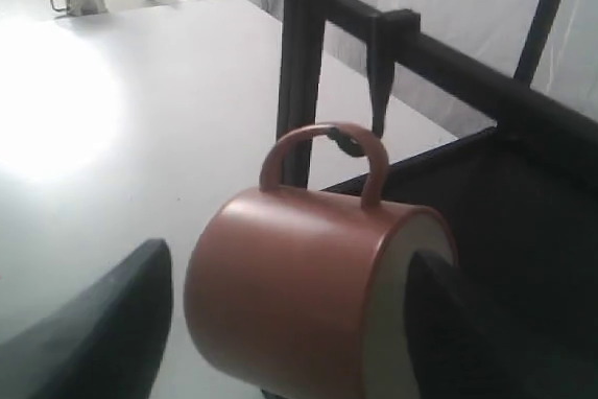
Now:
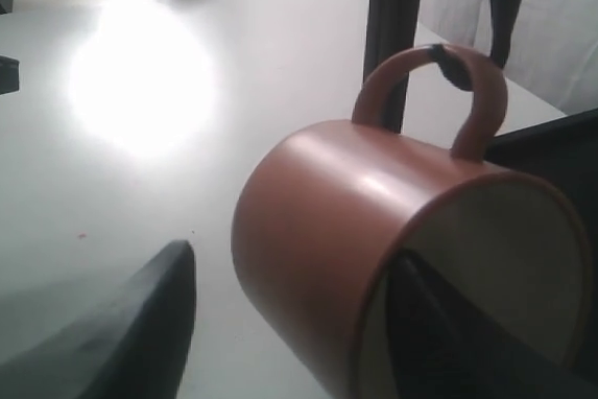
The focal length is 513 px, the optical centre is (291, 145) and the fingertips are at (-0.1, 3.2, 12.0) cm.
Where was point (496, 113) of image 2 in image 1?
[383, 170]
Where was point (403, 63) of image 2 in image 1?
[303, 134]
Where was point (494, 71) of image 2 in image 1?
[378, 142]
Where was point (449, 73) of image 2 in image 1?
[344, 146]
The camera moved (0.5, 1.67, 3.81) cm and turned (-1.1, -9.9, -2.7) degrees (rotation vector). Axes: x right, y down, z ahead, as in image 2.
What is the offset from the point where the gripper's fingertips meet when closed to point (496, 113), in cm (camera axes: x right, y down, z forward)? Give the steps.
Match in image 1: (383, 170)
Lens distortion: small
Corrected for the turn = (383, 170) rotated by (1.1, 9.9, 2.7) degrees = (477, 168)
Disparity in y = 168 − 113 = 55 px
Pixels from centre = 168 − 145 = 23 px
Depth = (focal length × move down − pixels from centre × move ahead) ÷ disparity = (513 × 1.67 − 23 × 3.81) ÷ 55 = (856.71 − 87.63) ÷ 55 = 769.08 ÷ 55 = 14.0 cm
Right of the camera = (x − centre x) × depth ÷ focal length = (496 − 291) × 14.0 ÷ 513 = 5.6 cm
Down from the camera = (y − centre y) × depth ÷ focal length = (113 − 145) × 14.0 ÷ 513 = -0.9 cm
From the fingertips = (right, down, depth) − fingertips = (5.6, -0.9, 14.0) − (-0.1, 3.2, 12.0) = (5.7, -4.1, 2.0) cm
Between the fingers? no
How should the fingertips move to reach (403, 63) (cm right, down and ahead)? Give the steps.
Match in image 1: (303, 134)
Lens distortion: small
Corrected for the turn = (303, 134) rotated by (1.1, 9.9, 2.7) degrees = (394, 127)
Disparity in y = 127 − 63 = 64 px
Pixels from centre = 127 − 145 = -18 px
Depth = (focal length × move down − pixels from centre × move ahead) ÷ disparity = (513 × 1.67 − (-18) × 3.81) ÷ 64 = (856.71 − (-68.58)) ÷ 64 = 925.29 ÷ 64 = 14.5 cm
Right of the camera = (x − centre x) × depth ÷ focal length = (403 − 291) × 14.5 ÷ 513 = 3.2 cm
Down from the camera = (y − centre y) × depth ÷ focal length = (63 − 145) × 14.5 ÷ 513 = -2.3 cm
From the fingertips = (right, down, depth) − fingertips = (3.2, -2.3, 14.5) − (-0.1, 3.2, 12.0) = (3.3, -5.5, 2.5) cm
Between the fingers? no
